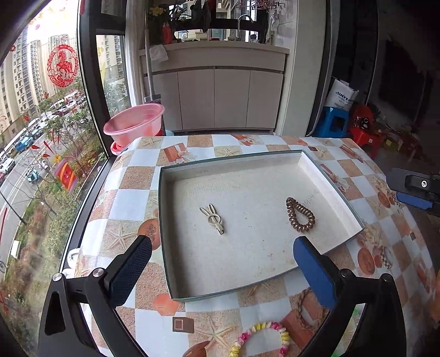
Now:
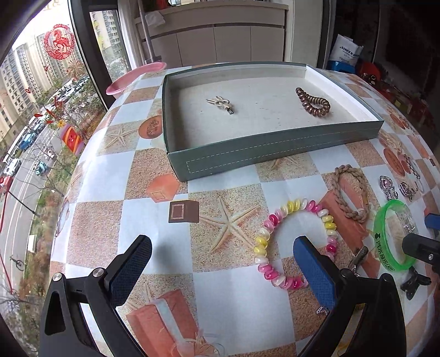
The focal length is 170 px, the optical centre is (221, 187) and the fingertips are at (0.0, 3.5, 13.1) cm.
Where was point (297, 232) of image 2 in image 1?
[262, 342]
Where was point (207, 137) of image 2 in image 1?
[198, 264]
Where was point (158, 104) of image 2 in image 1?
[154, 200]
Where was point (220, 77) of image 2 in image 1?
[215, 170]
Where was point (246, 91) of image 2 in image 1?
[238, 196]
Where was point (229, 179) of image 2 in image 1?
[216, 303]
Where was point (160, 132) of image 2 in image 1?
[158, 244]
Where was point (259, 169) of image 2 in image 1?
[240, 296]
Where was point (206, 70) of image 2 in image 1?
[201, 162]
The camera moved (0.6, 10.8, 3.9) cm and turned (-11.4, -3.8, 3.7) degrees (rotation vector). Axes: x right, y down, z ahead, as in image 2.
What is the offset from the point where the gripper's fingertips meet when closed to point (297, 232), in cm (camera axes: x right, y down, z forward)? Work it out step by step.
In image 1: (262, 342)
Lens distortion: too large to triangulate
Estimated depth ~ 11.7 cm
Right of the camera ~ 5.8 cm
Down from the camera ~ 3.4 cm
From the fingertips = (right, down, depth) - fingertips = (5.8, 3.4, 11.7) - (0.0, 3.5, 13.1) = (5.8, -0.1, -1.4) cm
If I closed now, would that point be between the fingertips? no
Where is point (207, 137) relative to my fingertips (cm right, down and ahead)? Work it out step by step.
In image 1: (198, 264)
Lens distortion: too large to triangulate
Estimated depth ~ 17.7 cm
Right of the camera ~ -1.5 cm
Down from the camera ~ -5.4 cm
From the fingertips = (right, down, depth) - fingertips = (-1.5, -5.4, 17.7) - (0.0, 3.5, 13.1) = (-1.5, -8.9, 4.6) cm
If I closed now, would that point be between the fingertips? no
